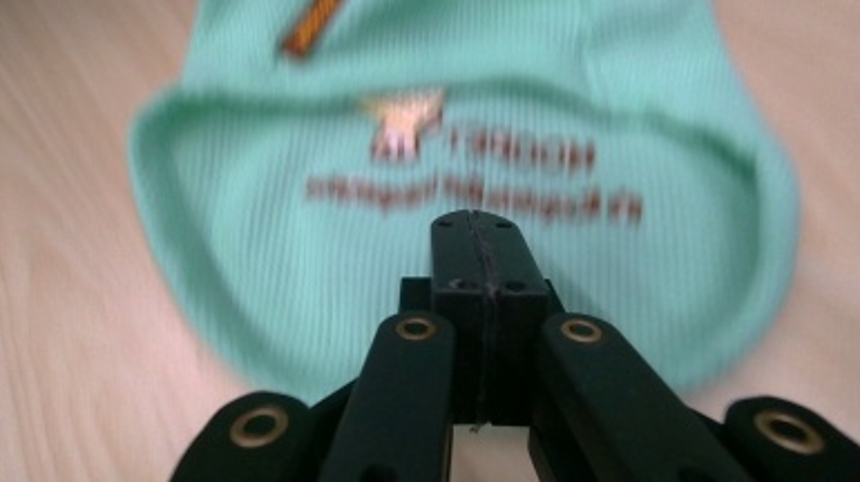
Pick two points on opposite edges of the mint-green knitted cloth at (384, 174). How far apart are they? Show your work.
Actual size: about 19.8 cm
Endpoints: (132, 174), (791, 174)
Size in the image = 791 - 132 = 659 px
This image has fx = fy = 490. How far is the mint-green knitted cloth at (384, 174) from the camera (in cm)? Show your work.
Depth = focal length * actual size / size in the image = 490 * 19.8 / 659 = 14.7 cm
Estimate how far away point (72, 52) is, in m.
0.19
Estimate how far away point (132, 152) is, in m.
0.16
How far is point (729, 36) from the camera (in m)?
0.16
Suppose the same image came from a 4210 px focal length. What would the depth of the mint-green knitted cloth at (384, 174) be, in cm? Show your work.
Depth = focal length * actual size / size in the image = 4210 * 19.8 / 659 = 126.5 cm
